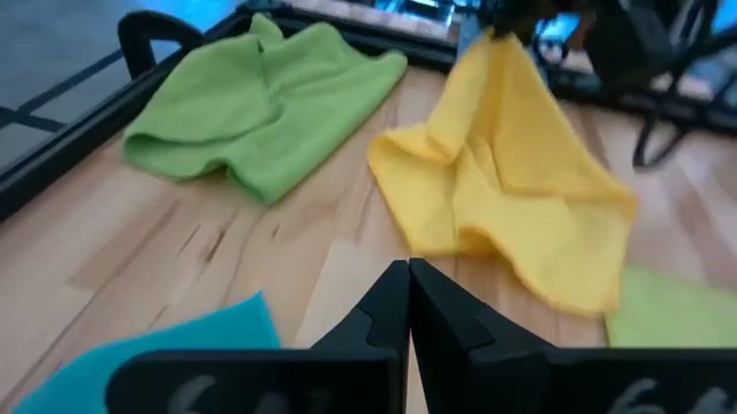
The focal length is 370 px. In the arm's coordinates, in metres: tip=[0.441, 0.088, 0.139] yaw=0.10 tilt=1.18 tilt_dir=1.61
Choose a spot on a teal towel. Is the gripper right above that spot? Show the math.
Teal towel: pixel (236, 328)
Going straight down, the gripper lands: below the image
Error right in the image: about -0.076 m
Error up in the image: about 0.053 m
Image right, in the arm's axes = (cos(yaw), sin(yaw)) = (cos(0.10), sin(0.10)) = (0.995, 0.100)
Image up, in the arm's axes = (-sin(yaw), cos(yaw)) = (-0.100, 0.995)
Move = error right * image right + error up * image up = -0.076 * (0.995, 0.100) + 0.053 * (-0.100, 0.995) = (-0.081, 0.045) m
New position = tip + move = (0.441, 0.088) + (-0.081, 0.045) = (0.360, 0.133) m
Length of the move = sqrt((-0.081)^2 + 0.045^2) = 0.093 m
Lined up (within 0.02 m)? 0.093 >= 0.02, so no
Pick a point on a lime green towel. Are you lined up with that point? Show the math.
Lime green towel: pixel (267, 97)
Going straight down, the gripper lands: below the image
Error right in the image: about -0.107 m
Error up in the image: about 0.307 m
Image right, in the arm's axes = (cos(yaw), sin(yaw)) = (cos(0.10), sin(0.10)) = (0.995, 0.100)
Image up, in the arm's axes = (-sin(yaw), cos(yaw)) = (-0.100, 0.995)
Move = error right * image right + error up * image up = -0.107 * (0.995, 0.100) + 0.307 * (-0.100, 0.995) = (-0.137, 0.295) m
New position = tip + move = (0.441, 0.088) + (-0.137, 0.295) = (0.304, 0.383) m
Length of the move = sqrt((-0.137)^2 + 0.295^2) = 0.325 m
Lined up (within 0.02 m)? 0.325 >= 0.02, so no
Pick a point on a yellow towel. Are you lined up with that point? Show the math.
Yellow towel: pixel (498, 189)
Going straight down, the gripper lands: below the image
Error right in the image: about 0.126 m
Error up in the image: about 0.205 m
Image right, in the arm's axes = (cos(yaw), sin(yaw)) = (cos(0.10), sin(0.10)) = (0.995, 0.100)
Image up, in the arm's axes = (-sin(yaw), cos(yaw)) = (-0.100, 0.995)
Move = error right * image right + error up * image up = 0.126 * (0.995, 0.100) + 0.205 * (-0.100, 0.995) = (0.105, 0.217) m
New position = tip + move = (0.441, 0.088) + (0.105, 0.217) = (0.546, 0.305) m
Length of the move = sqrt(0.105^2 + 0.217^2) = 0.241 m
Lined up (within 0.02 m)? 0.241 >= 0.02, so no
